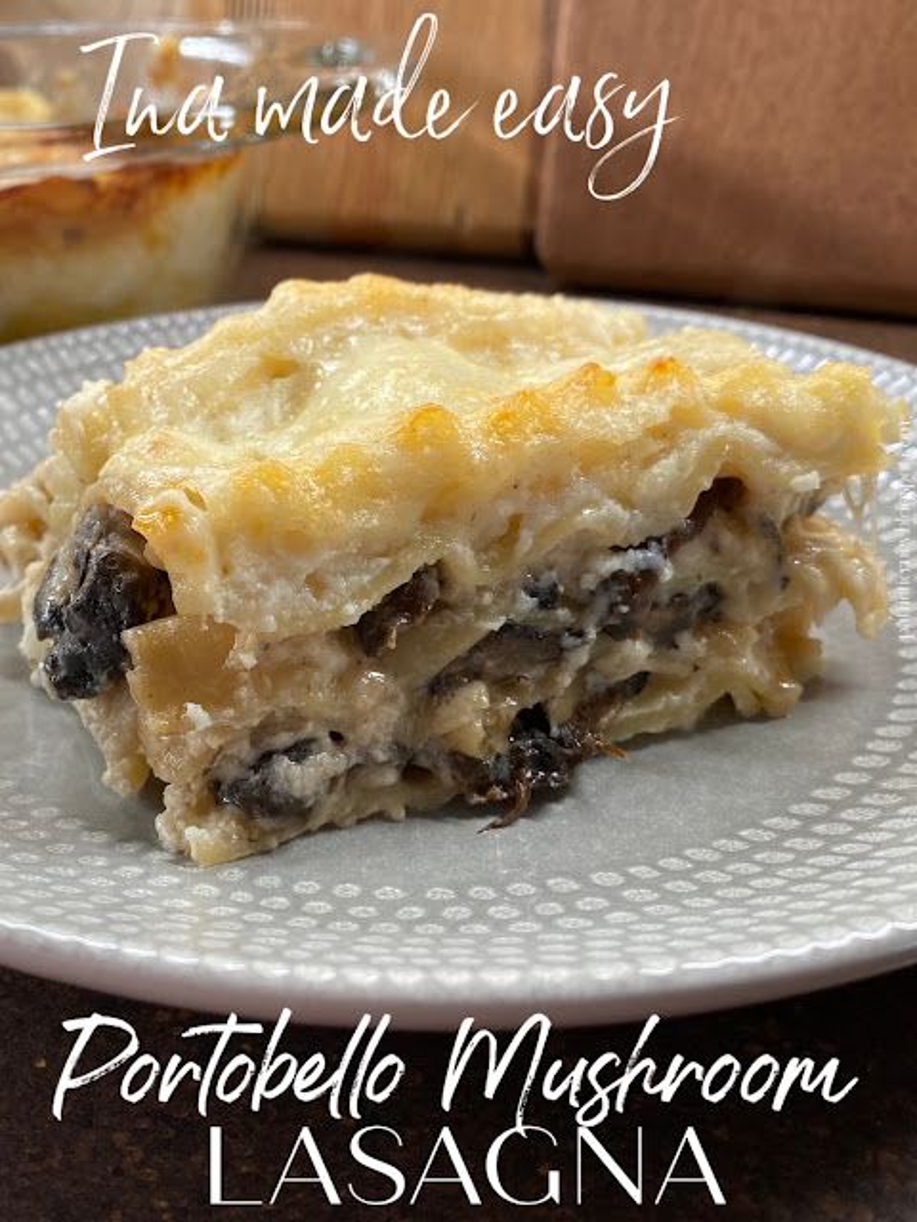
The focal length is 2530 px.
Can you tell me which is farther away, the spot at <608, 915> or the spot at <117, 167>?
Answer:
The spot at <117, 167>
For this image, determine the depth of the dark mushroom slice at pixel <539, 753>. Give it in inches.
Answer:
12.4 in
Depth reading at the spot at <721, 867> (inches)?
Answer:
11.5 in
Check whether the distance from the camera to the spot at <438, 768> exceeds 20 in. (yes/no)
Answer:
No
